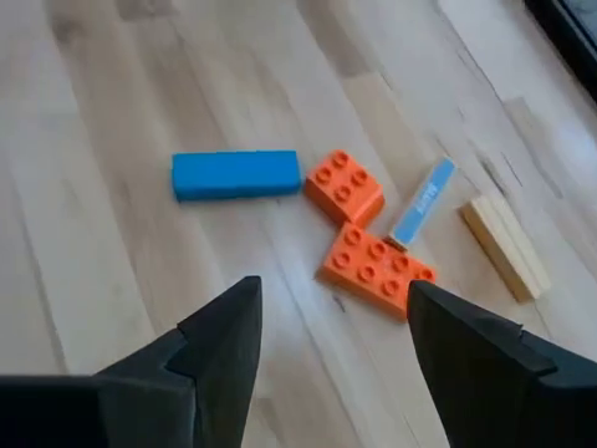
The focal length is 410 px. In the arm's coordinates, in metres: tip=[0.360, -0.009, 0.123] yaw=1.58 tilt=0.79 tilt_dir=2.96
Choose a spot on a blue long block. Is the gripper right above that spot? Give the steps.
Blue long block: pixel (236, 174)
Going straight down, the gripper lands at: (277, 350)
Offset right in the image ≈ -0.029 m
Offset up in the image ≈ 0.096 m
Image right, in the arm's axes = (cos(yaw), sin(yaw)) = (cos(1.58), sin(1.58)) = (-0.009, 1.000)
Image up, in the arm's axes = (-sin(yaw), cos(yaw)) = (-1.000, -0.009)
Move = offset right * image right + offset up * image up = -0.029 * (-0.009, 1.000) + 0.096 * (-1.000, -0.009) = (-0.096, -0.030) m
Target = tip + move = (0.360, -0.009) + (-0.096, -0.030) = (0.264, -0.039) m
Length of the move = sqrt((-0.096)^2 + (-0.030)^2) = 0.101 m
Lined up (within 0.02 m)? 0.101 >= 0.02, so no
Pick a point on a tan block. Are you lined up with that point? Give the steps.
Tan block: pixel (505, 249)
Going straight down, the gripper lands at: (277, 350)
Offset right in the image ≈ 0.147 m
Offset up in the image ≈ 0.065 m
Image right, in the arm's axes = (cos(yaw), sin(yaw)) = (cos(1.58), sin(1.58)) = (-0.009, 1.000)
Image up, in the arm's axes = (-sin(yaw), cos(yaw)) = (-1.000, -0.009)
Move = offset right * image right + offset up * image up = 0.147 * (-0.009, 1.000) + 0.065 * (-1.000, -0.009) = (-0.066, 0.146) m
Target = tip + move = (0.360, -0.009) + (-0.066, 0.146) = (0.294, 0.137) m
Length of the move = sqrt((-0.066)^2 + 0.146^2) = 0.160 m
Lined up (within 0.02 m)? 0.160 >= 0.02, so no
